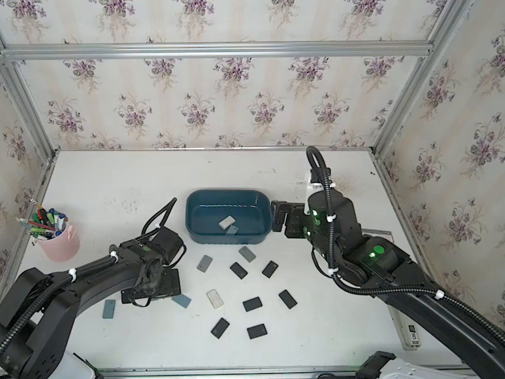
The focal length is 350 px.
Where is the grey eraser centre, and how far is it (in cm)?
(204, 262), 94.8 cm
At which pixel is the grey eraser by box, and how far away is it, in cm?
(246, 254), 96.4 cm
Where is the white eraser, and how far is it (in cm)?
(213, 295), 88.5 cm
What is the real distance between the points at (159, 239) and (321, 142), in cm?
78.2
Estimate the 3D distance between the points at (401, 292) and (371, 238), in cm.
10.5
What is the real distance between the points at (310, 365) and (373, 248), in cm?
40.0
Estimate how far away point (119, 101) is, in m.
1.116
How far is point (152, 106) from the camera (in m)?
1.132
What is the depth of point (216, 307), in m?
0.867
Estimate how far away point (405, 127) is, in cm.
113.7
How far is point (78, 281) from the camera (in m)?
0.497
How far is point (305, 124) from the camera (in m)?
1.199
